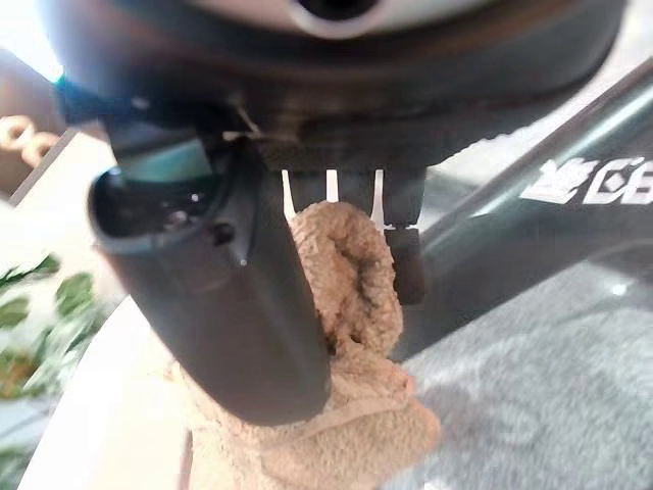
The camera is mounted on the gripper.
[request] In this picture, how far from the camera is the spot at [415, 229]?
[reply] 121 millimeters.
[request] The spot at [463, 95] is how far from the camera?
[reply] 52 millimeters.
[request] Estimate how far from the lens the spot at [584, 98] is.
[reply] 165 millimeters.
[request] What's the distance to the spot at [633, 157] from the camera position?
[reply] 137 millimeters.
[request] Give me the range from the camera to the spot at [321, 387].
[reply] 80 millimeters.
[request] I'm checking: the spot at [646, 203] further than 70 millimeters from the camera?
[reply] Yes.
